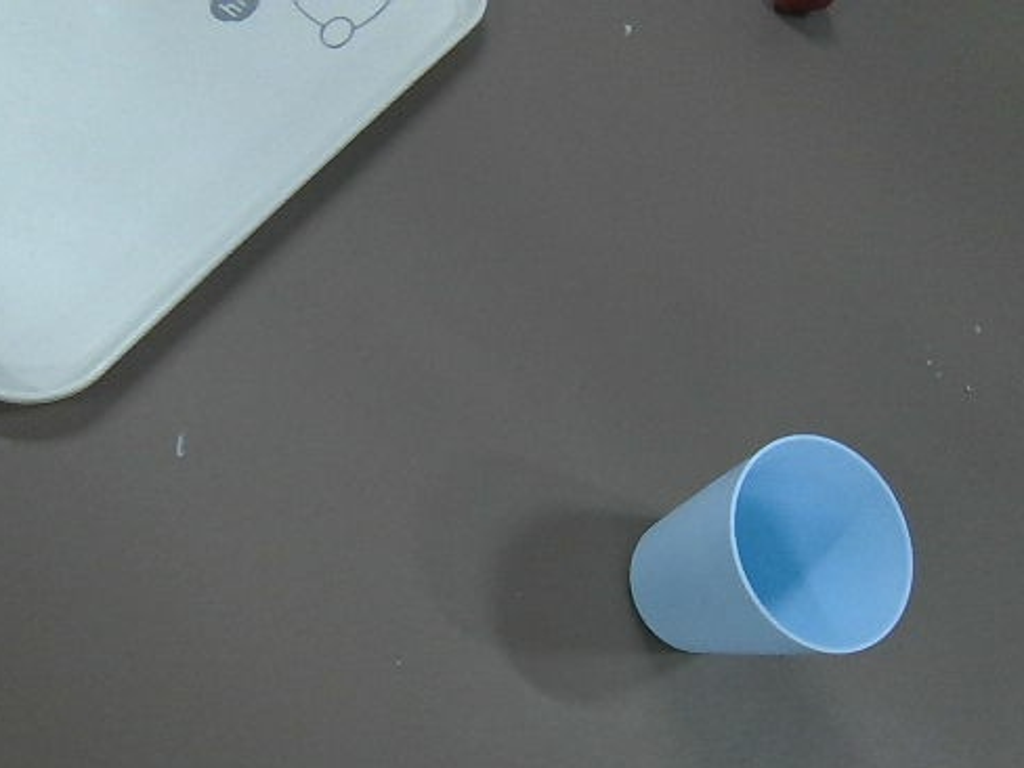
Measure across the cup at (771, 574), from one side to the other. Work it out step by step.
True size ≈ 7.4 cm
Opposite edges: (771, 443), (771, 653)
Size in pixels = 653 − 443 = 210 px
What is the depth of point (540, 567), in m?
0.39
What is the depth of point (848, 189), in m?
0.51
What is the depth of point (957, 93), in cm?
55.4
